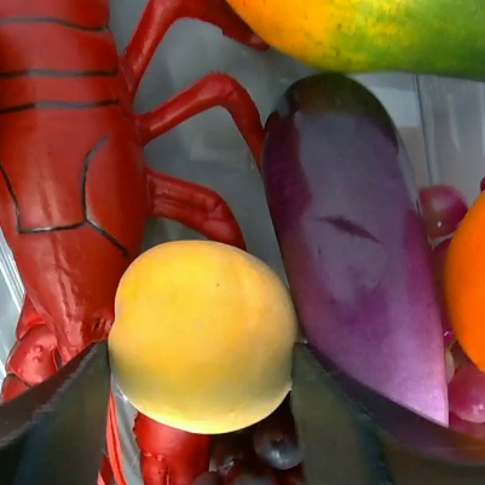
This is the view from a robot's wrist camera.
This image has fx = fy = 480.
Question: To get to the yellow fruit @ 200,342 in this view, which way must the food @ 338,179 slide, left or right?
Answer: Left.

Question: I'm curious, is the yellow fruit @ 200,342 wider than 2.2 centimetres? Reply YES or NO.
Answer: YES.

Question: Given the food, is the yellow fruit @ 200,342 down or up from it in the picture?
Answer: Down.

